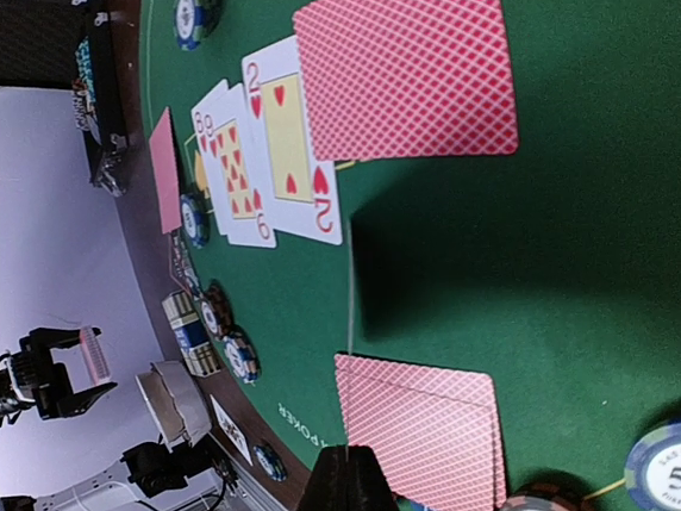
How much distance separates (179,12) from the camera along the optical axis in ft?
0.622

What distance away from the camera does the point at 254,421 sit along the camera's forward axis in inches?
14.29

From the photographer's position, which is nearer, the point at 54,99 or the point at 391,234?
the point at 391,234

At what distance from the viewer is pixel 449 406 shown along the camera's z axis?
0.142 m

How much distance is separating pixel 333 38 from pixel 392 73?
1.23 inches

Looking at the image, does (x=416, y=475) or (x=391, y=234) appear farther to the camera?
(x=416, y=475)

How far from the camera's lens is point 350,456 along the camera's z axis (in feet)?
0.281

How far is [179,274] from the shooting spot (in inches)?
14.00

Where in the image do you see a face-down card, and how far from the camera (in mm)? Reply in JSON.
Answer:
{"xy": [424, 436], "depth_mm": 156}

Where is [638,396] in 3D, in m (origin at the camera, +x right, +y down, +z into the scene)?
(0.080, 0.038, 0.083)

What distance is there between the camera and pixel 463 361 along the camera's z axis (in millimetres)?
132

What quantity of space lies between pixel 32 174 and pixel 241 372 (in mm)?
659

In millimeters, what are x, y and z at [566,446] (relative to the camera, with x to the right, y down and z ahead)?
(72, 61, 105)

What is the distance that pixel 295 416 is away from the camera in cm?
26.5

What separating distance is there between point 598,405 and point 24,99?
3.031ft

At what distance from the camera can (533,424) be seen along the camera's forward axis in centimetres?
11.4

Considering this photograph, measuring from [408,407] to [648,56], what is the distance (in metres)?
0.149

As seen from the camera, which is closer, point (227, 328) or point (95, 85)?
point (227, 328)
